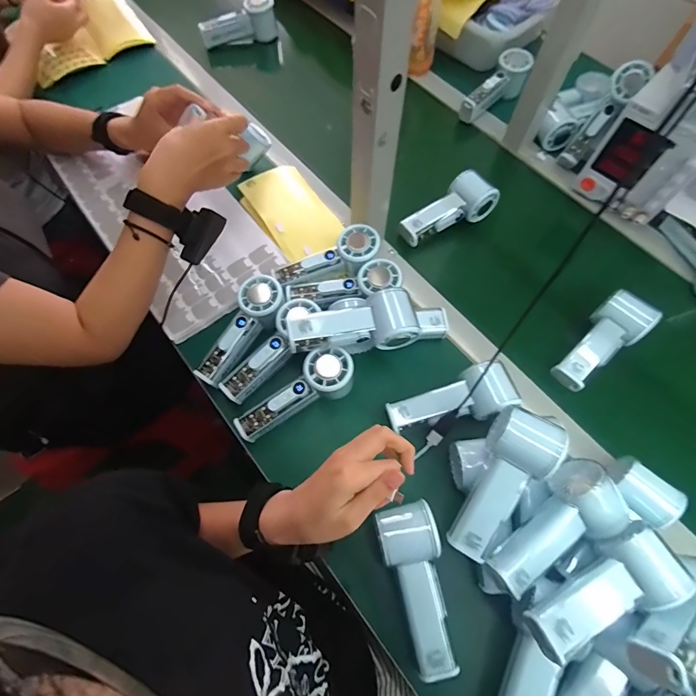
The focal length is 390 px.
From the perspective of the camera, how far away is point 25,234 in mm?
511

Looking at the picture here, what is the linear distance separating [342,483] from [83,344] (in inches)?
13.45

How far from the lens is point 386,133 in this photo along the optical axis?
419 mm

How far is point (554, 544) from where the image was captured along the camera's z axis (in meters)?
0.38

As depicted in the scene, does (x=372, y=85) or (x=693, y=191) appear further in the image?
(x=693, y=191)

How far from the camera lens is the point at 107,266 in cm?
43.7

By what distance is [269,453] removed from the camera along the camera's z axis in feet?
1.58

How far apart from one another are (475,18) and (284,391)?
782 mm

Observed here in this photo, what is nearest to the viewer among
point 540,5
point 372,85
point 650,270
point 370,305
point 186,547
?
point 186,547

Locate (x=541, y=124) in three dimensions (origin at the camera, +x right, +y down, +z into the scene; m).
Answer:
(0.327, -0.378, 0.653)

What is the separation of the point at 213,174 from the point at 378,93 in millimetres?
226

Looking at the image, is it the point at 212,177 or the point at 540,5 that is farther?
the point at 540,5

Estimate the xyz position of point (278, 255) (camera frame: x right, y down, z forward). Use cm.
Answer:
(-10.3, -13.8, 57.2)

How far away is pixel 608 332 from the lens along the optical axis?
506 millimetres

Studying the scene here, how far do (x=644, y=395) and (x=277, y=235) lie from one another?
3.419 feet

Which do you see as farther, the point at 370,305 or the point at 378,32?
the point at 370,305

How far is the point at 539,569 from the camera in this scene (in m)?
0.37

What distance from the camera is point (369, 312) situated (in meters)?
0.45

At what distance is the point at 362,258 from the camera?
51.2 centimetres

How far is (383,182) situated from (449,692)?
562 millimetres

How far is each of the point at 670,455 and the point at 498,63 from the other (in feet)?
3.16

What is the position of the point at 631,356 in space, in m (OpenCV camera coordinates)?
(0.782, 0.023, 1.065)

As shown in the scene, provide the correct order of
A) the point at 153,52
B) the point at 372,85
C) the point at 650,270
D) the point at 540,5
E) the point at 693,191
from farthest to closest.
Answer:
the point at 153,52 → the point at 540,5 → the point at 650,270 → the point at 693,191 → the point at 372,85
